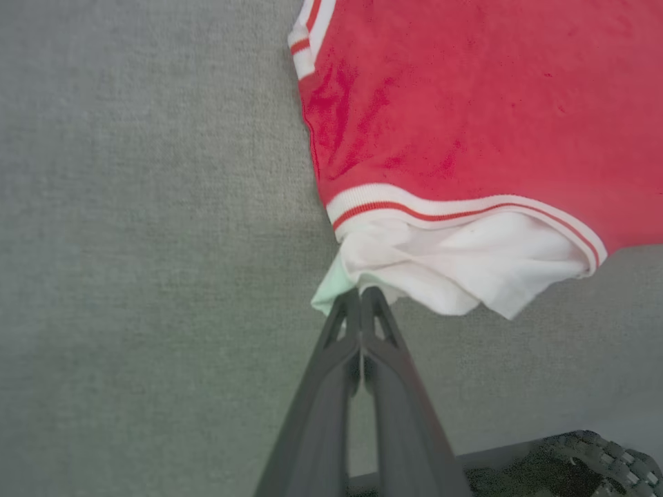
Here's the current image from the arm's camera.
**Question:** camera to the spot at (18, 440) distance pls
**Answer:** 142 millimeters.

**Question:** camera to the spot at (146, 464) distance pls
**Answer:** 148 millimeters.

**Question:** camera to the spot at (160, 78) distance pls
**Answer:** 165 millimeters.

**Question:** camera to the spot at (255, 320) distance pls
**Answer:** 160 millimeters.

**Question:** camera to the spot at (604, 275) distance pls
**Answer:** 199 millimeters.

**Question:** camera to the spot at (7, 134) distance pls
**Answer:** 152 millimeters.

